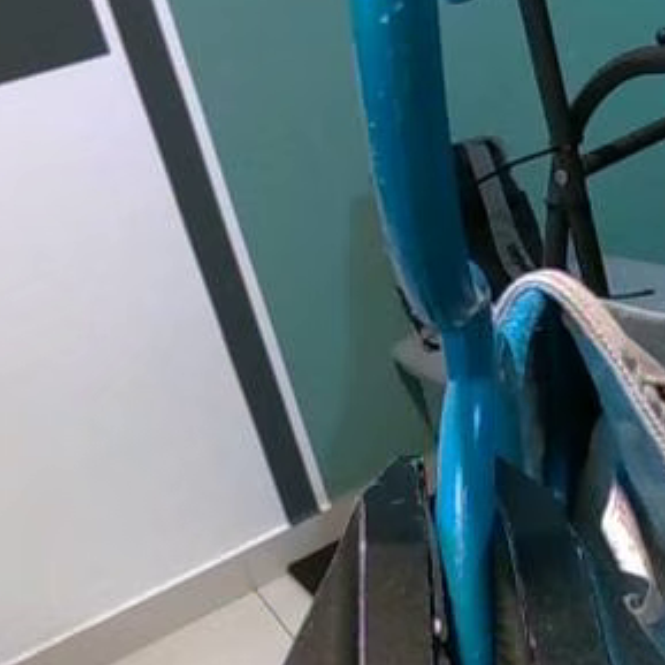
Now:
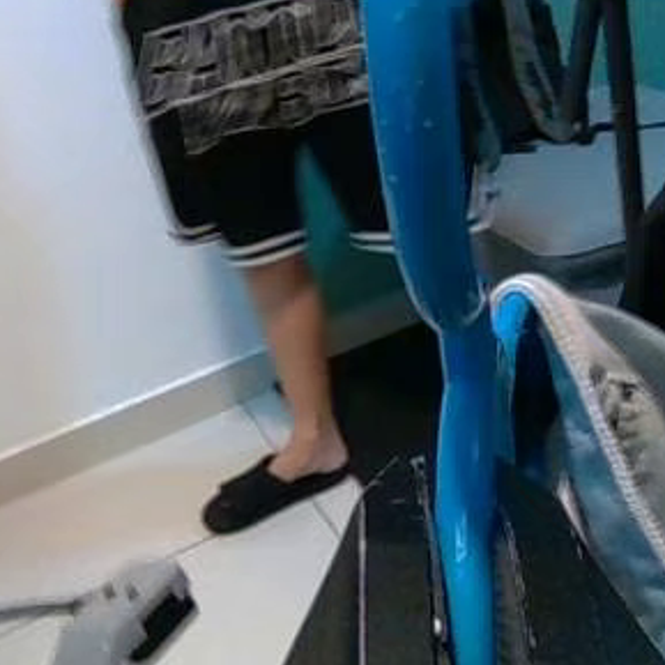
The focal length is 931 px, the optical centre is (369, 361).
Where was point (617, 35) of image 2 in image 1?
[585, 240]
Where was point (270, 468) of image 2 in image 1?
hidden
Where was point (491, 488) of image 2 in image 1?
on the gripper
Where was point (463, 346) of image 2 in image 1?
on the gripper
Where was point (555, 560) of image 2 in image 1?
on the gripper
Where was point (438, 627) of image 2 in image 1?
on the gripper
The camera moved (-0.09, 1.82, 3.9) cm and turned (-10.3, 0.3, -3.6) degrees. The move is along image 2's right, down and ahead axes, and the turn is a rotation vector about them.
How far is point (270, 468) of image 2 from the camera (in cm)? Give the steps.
Same point in image 1: hidden, so can't triangulate
Depth by eye ≈ 135.9 cm
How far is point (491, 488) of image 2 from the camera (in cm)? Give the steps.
Same point in image 1: it moves with the camera, so can't triangulate
Depth by eye ≈ 8.2 cm
